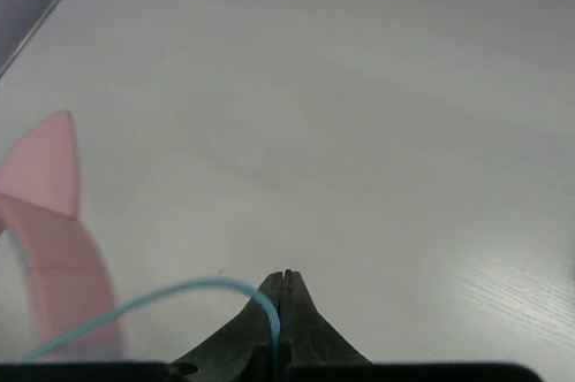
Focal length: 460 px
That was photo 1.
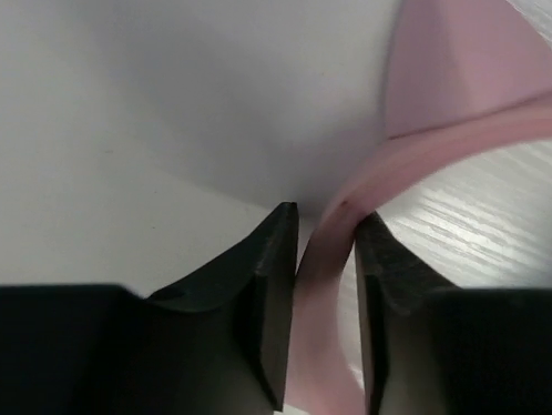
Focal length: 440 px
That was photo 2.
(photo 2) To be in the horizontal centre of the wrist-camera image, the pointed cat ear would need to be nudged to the left.
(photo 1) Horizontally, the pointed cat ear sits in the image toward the left.
